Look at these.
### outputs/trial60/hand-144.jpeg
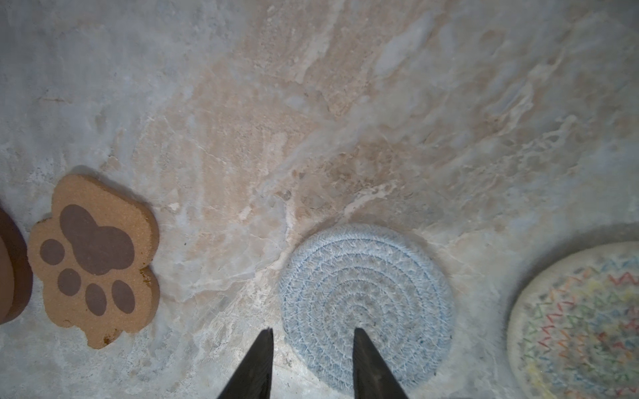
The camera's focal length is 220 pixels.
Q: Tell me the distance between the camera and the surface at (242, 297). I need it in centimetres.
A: Roughly 16.6 cm.
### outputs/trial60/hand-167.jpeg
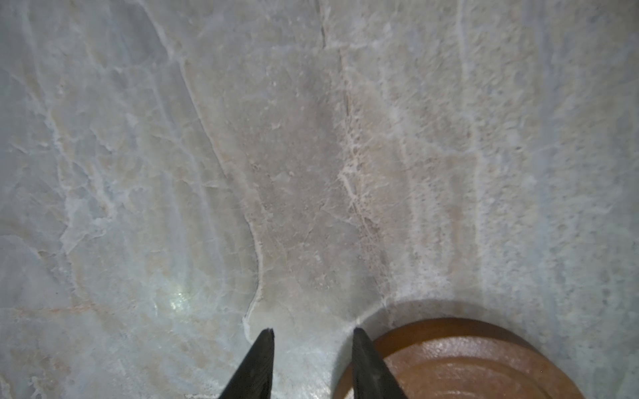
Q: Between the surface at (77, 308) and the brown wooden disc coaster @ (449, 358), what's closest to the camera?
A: The brown wooden disc coaster @ (449, 358) is in front.
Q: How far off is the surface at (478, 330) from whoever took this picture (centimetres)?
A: Roughly 9.2 cm from the viewpoint.
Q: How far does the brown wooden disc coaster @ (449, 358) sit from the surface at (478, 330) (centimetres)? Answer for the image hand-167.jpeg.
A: Best guess: 1.6 cm.
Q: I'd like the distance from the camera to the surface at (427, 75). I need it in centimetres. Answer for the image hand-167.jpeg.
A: I'd say 8.4 cm.
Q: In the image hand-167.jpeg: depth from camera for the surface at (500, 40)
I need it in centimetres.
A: 8.0 cm, roughly.
